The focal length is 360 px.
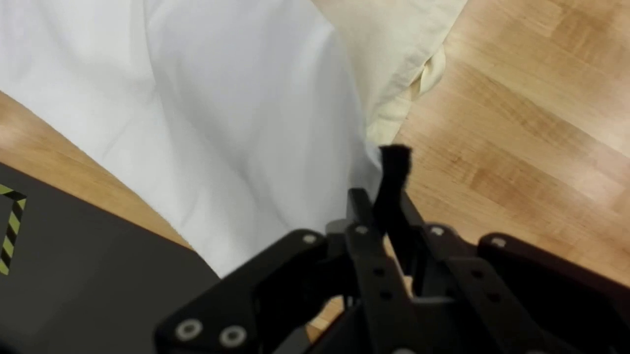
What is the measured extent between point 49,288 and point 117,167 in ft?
0.67

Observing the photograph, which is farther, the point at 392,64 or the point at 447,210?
the point at 447,210

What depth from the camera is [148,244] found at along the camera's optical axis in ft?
1.42

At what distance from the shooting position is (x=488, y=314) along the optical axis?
81mm

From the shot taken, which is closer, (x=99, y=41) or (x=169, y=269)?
(x=99, y=41)

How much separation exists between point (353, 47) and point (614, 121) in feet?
0.86

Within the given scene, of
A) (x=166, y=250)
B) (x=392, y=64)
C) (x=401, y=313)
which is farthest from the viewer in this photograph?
(x=166, y=250)

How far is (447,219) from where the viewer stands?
39.1 centimetres

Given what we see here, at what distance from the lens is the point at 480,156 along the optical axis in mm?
366

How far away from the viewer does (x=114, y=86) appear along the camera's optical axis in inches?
14.51

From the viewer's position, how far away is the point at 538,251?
4.56 inches

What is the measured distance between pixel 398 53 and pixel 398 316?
0.29 m

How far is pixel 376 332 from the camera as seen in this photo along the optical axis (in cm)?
7.3

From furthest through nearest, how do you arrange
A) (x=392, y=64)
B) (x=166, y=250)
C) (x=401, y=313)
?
(x=166, y=250) → (x=392, y=64) → (x=401, y=313)

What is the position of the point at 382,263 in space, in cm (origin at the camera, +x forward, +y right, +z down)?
(10.0, 1.9, 2.4)

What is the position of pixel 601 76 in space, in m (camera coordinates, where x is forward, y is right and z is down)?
(0.335, 0.264, -0.093)

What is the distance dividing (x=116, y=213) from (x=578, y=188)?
1.659 feet

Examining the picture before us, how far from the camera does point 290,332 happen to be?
0.11m

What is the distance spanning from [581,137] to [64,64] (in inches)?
20.40

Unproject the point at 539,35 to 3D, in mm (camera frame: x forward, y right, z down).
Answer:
(325, 202, -128)

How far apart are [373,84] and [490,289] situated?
10.56 inches

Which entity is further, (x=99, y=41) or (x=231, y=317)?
(x=99, y=41)

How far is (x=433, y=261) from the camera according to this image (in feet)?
0.37
